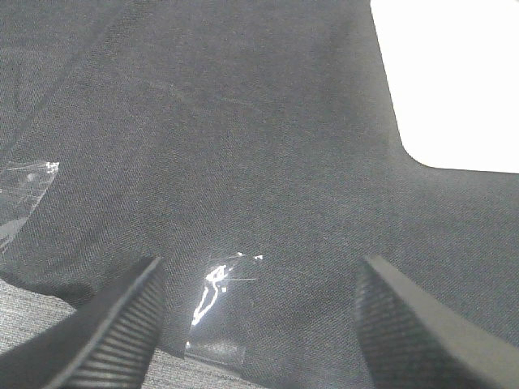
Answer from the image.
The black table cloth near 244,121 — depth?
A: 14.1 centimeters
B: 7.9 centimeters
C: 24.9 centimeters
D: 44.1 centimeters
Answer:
D
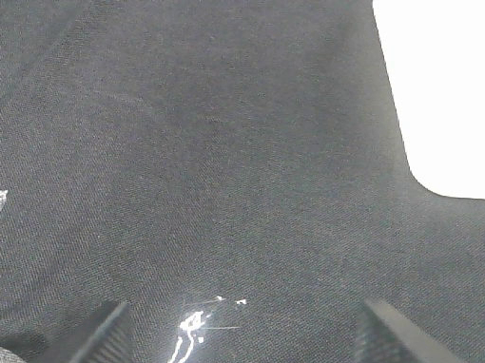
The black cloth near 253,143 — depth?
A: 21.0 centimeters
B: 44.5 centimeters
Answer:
B
